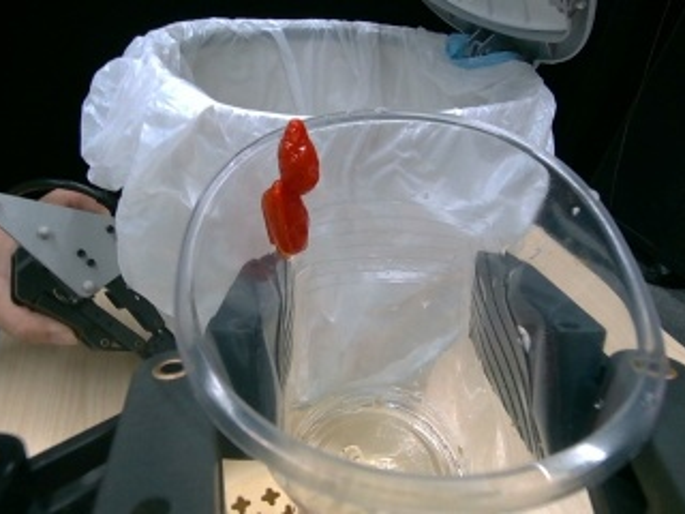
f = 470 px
the surface at x=651, y=150 depth value ... 145.0 cm
the surface at x=69, y=93 camera depth ... 100.6 cm
extra depth of the surface at x=176, y=260 over the surface at x=178, y=410 ... 15.8 cm
3D distance between the surface at x=294, y=91 and the surface at x=651, y=150 ... 150.6 cm
the surface at x=176, y=260 to the surface at x=46, y=112 dist ... 103.7 cm
more distant of the surface at x=46, y=112 / the surface at x=294, y=91 ... the surface at x=46, y=112
